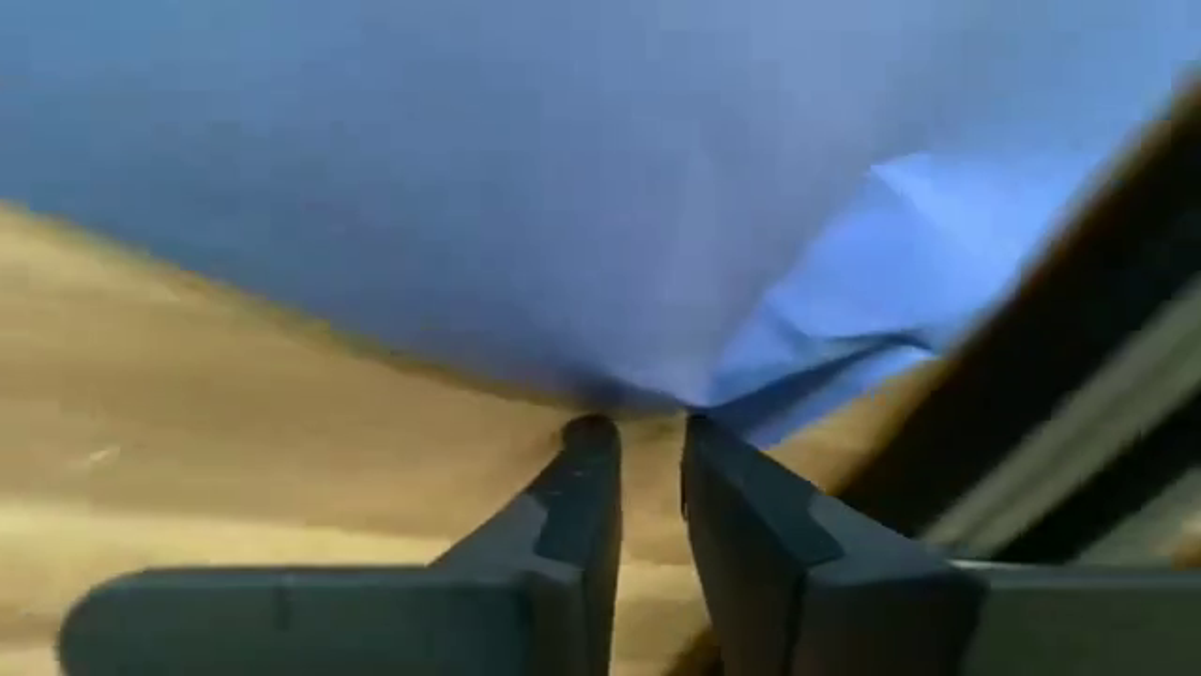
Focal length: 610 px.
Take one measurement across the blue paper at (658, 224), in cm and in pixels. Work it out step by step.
True size: about 14.5 cm
Opposite edges: (81, 224), (1059, 224)
Apparent size = 1059 - 81 = 978 px
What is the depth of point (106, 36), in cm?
6.3
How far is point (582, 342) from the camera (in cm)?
10.1
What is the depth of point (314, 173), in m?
0.076
